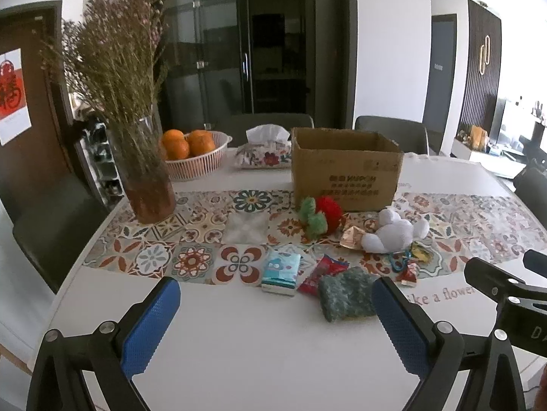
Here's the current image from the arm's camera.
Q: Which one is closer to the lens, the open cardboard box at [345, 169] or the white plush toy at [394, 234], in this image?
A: Going with the white plush toy.
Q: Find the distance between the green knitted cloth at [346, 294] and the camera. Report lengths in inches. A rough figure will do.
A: Maybe 13 in.
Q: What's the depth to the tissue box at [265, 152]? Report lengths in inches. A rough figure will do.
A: Close to 27 in.
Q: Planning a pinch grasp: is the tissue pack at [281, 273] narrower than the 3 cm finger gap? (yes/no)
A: No.
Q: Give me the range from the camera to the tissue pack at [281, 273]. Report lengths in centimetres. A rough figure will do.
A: It's roughly 36 cm from the lens.
